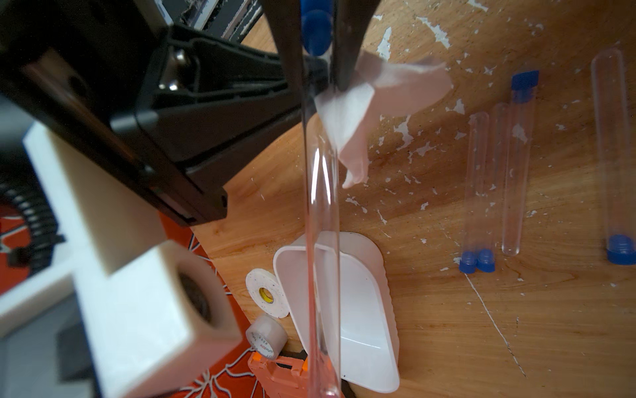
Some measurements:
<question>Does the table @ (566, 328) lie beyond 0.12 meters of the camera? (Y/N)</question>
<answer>Y</answer>
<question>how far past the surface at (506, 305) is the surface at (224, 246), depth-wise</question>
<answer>Estimated 0.262 meters.</answer>
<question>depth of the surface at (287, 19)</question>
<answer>0.062 meters, roughly.</answer>
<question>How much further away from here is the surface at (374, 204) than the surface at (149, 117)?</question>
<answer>Just about 0.209 meters.</answer>
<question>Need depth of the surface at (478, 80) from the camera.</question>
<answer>About 0.194 meters from the camera.</answer>
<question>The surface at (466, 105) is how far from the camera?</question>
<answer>Maybe 0.205 meters.</answer>
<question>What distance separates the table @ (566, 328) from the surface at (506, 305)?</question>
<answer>It comes to 0.053 meters.</answer>
